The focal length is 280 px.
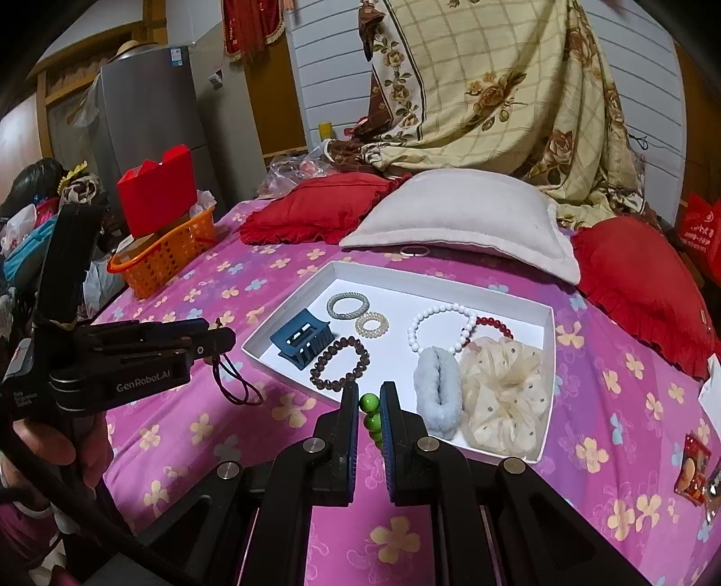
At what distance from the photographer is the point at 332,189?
0.578m

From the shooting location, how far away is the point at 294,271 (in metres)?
0.490

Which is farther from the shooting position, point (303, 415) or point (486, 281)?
point (486, 281)

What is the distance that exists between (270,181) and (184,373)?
0.942 meters

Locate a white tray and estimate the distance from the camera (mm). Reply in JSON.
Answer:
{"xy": [547, 360], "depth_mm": 253}

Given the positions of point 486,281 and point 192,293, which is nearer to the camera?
point 486,281

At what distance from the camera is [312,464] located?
71 millimetres

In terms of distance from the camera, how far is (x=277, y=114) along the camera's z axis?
1.088 m

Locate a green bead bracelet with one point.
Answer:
(371, 414)

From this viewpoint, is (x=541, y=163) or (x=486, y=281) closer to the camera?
(x=486, y=281)

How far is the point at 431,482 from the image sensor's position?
66mm

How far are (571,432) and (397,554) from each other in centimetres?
19.6

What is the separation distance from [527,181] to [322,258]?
73.5 centimetres

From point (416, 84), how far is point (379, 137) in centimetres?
26.6

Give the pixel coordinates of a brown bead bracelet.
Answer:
[340,363]

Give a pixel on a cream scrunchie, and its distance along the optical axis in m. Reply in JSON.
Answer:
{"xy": [504, 397], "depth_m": 0.219}

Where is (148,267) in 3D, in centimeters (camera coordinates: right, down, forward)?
(-48.4, -11.8, 48.1)

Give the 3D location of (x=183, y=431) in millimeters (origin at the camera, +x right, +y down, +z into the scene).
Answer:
(-215, 133, 263)

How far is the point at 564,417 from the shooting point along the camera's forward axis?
0.212 metres

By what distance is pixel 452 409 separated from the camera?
0.662 ft

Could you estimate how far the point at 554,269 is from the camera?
0.340 meters
